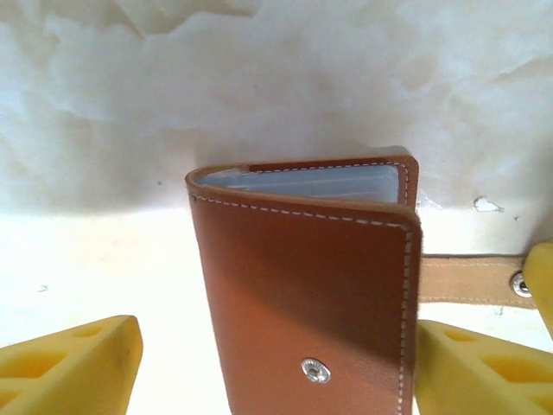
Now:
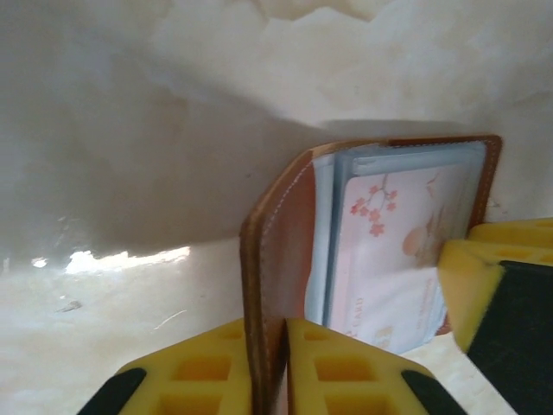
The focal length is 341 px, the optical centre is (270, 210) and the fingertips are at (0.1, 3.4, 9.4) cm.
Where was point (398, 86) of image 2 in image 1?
[308, 80]
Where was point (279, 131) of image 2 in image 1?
[182, 140]
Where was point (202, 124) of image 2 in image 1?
[107, 139]
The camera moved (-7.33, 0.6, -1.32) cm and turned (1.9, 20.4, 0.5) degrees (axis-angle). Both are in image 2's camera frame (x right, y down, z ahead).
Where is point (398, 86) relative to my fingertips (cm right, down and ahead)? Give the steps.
Match in image 1: (308, 80)
Lens distortion: small
Without the rotation = (308, 80) rotated by (-1.9, -20.4, -0.5) degrees = (184, 90)
Disparity in x = 184 - 398 = -214 px
Pixels from centre = 184 - 270 = -86 px
Depth = (focal length · move right - pixels from centre · move ahead) / disparity = (341 · (-7.33) - (-86) · (-1.32)) / (-214) = (-2499.53 - 113.52) / (-214) = -2613.05 / (-214) = 12.2 cm
Right of the camera = (x - centre x) · depth / focal length = (398 - 270) · 12.2 / 341 = 4.6 cm
Down from the camera = (y - centre y) · depth / focal length = (86 - 210) · 12.2 / 341 = -4.4 cm
From the fingertips = (right, down, depth) - fingertips = (4.6, -4.4, 12.2) - (0.1, 3.4, 9.4) = (4.5, -7.8, 2.8) cm
Between the fingers? no
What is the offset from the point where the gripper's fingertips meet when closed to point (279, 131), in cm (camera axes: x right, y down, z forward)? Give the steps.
Match in image 1: (182, 140)
Lens distortion: small
Without the rotation = (182, 140) rotated by (-1.9, -20.4, -0.5) degrees = (33, 142)
Disparity in x = 33 - 279 = -246 px
Pixels from centre = 33 - 270 = -237 px
Depth = (focal length · move right - pixels from centre · move ahead) / disparity = (341 · (-7.33) - (-237) · (-1.32)) / (-246) = (-2499.53 - 312.84) / (-246) = -2812.37 / (-246) = 11.4 cm
Right of the camera = (x - centre x) · depth / focal length = (279 - 270) · 11.4 / 341 = 0.3 cm
Down from the camera = (y - centre y) · depth / focal length = (131 - 210) · 11.4 / 341 = -2.6 cm
From the fingertips = (right, down, depth) - fingertips = (0.3, -2.6, 11.4) - (0.1, 3.4, 9.4) = (0.2, -6.0, 2.0) cm
Between the fingers? no
